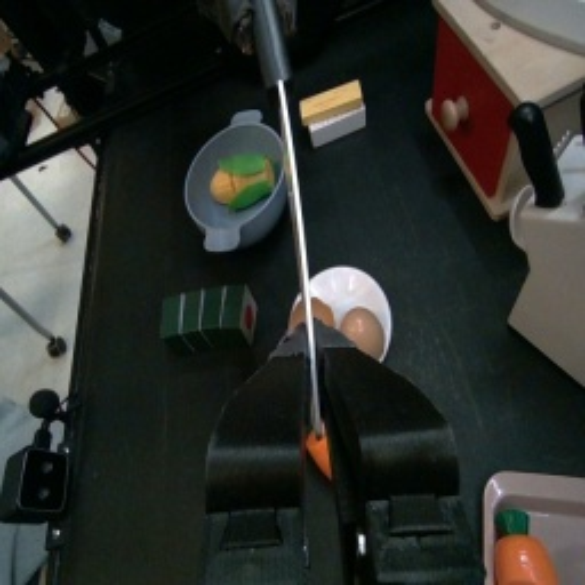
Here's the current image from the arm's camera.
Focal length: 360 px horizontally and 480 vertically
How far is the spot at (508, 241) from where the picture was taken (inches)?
14.6 inches
